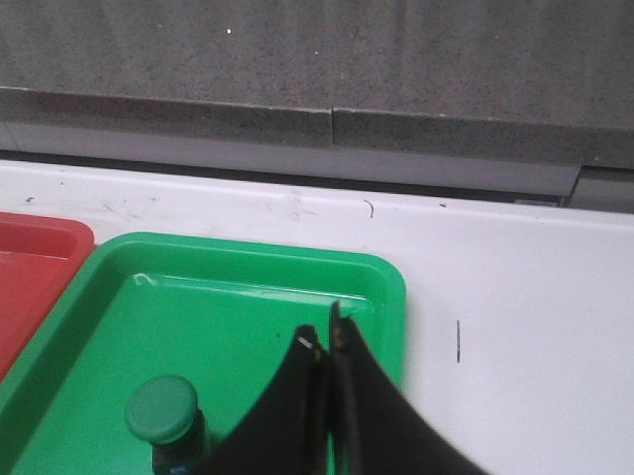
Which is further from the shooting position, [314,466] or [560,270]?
[560,270]

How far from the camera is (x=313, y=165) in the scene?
513mm

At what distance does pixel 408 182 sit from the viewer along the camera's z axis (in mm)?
514

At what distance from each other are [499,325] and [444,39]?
12.45 inches

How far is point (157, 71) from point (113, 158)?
11.5 cm

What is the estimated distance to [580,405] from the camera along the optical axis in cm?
34.9

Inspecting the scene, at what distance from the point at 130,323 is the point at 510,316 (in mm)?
297

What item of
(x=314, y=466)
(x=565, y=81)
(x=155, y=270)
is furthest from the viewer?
(x=565, y=81)

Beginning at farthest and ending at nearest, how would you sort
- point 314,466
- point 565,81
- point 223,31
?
point 223,31 → point 565,81 → point 314,466

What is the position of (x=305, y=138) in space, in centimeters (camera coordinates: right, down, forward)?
(-1.1, -9.3, 47.7)

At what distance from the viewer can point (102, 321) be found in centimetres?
40.6

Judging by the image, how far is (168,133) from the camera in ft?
1.683

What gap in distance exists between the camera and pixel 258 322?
40.2 centimetres

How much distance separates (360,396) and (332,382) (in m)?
0.013

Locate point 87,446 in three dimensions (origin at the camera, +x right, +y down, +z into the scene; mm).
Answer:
(-147, 134, 332)

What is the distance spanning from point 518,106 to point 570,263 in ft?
0.467

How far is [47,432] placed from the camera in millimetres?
339

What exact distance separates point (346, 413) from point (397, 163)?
43.5cm

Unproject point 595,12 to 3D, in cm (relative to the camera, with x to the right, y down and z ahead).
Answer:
(31.8, -25.8, 58.1)

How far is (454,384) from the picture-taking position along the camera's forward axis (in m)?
0.363

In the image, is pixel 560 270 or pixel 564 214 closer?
pixel 560 270

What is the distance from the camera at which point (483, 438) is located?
1.103 ft

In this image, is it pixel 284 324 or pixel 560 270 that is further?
pixel 560 270
